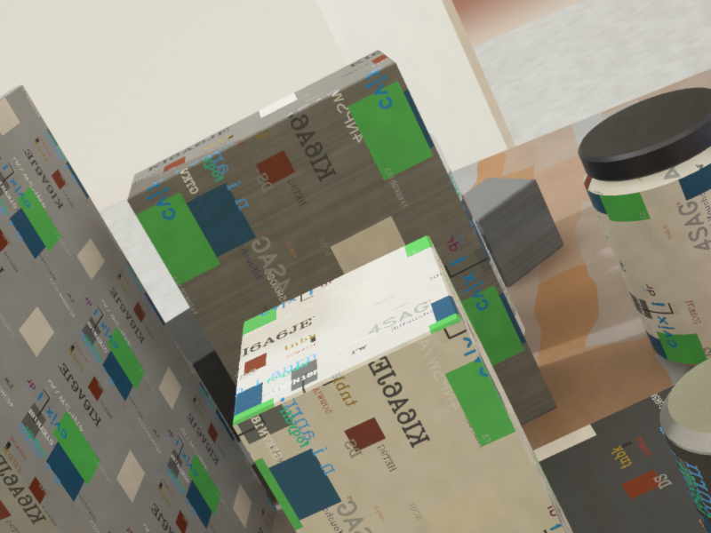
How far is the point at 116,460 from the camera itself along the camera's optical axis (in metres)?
0.509

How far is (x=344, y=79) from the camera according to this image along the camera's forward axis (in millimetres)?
571

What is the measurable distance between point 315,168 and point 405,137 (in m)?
0.050

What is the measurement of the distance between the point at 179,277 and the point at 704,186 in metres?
0.275

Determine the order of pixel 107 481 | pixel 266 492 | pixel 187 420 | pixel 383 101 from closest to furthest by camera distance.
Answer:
pixel 107 481, pixel 383 101, pixel 187 420, pixel 266 492

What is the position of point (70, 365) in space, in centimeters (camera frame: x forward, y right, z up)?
(50.4, -13.4, -4.7)

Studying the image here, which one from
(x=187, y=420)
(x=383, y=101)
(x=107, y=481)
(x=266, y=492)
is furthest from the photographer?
(x=266, y=492)

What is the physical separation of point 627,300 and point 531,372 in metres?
0.120

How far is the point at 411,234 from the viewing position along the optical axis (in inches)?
22.87

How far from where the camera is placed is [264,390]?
0.303 meters

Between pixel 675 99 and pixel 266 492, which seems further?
pixel 266 492

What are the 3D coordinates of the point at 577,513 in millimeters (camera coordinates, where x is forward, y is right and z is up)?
(515, 106, -118)

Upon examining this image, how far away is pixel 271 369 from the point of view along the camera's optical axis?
1.029 feet

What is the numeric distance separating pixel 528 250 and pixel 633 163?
0.857 ft

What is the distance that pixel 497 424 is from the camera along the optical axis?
298 mm

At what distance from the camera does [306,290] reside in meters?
0.583

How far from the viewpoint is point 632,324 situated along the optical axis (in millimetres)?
670

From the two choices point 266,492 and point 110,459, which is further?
point 266,492

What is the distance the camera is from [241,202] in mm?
563

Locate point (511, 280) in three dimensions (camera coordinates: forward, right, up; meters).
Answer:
(0.799, 0.116, -0.010)

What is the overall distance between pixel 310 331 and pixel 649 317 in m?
0.325

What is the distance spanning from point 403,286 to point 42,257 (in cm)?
25.6

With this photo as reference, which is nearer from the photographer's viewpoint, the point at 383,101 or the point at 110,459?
the point at 110,459
